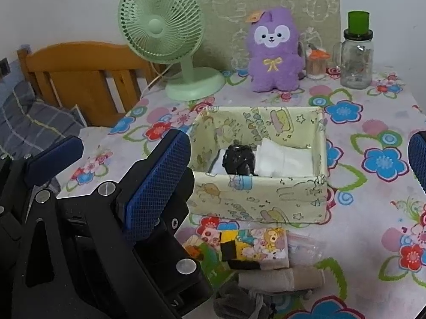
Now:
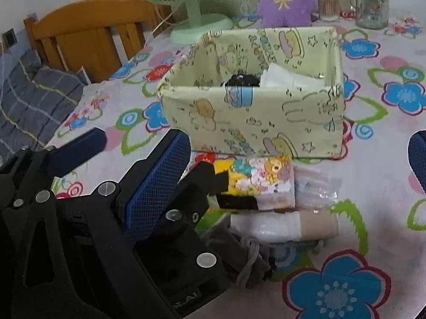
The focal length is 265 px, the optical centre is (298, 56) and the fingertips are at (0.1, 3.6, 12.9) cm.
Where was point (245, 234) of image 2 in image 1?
[252, 288]
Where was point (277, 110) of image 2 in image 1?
[272, 193]
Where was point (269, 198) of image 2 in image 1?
[269, 262]
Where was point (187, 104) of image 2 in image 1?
[196, 185]
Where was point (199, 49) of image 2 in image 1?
[199, 125]
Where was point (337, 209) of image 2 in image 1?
[322, 265]
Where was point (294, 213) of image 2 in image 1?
[288, 269]
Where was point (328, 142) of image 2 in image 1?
[314, 213]
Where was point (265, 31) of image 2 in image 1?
[258, 110]
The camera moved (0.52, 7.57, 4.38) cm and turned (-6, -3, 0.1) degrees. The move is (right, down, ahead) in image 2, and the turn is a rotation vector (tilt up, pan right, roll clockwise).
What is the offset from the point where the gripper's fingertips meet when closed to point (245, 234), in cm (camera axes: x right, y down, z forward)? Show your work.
In image 1: (252, 288)
Lens distortion: too large to triangulate
Depth by eye ≈ 18.0 cm
Right of the camera ≈ -4.4 cm
Down from the camera ≈ 14.7 cm
From the fingertips = (right, down, depth) − fingertips = (-4.4, 14.7, 18.0) − (0.1, 3.6, 12.9) = (-4.5, 11.1, 5.1) cm
Between the fingers? no
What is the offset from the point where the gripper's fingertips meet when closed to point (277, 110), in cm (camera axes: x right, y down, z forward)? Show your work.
In image 1: (272, 193)
Lens distortion: too large to triangulate
Depth by eye ≈ 24.4 cm
Right of the camera = (x − centre x) × depth ÷ focal length = (277 − 298) × 24.4 ÷ 265 = -1.9 cm
Down from the camera = (y − centre y) × depth ÷ focal length = (110 − 56) × 24.4 ÷ 265 = 5.0 cm
From the fingertips = (right, down, depth) − fingertips = (-1.9, 5.0, 24.4) − (0.1, 3.6, 12.9) = (-2.0, 1.4, 11.5) cm
Between the fingers? no
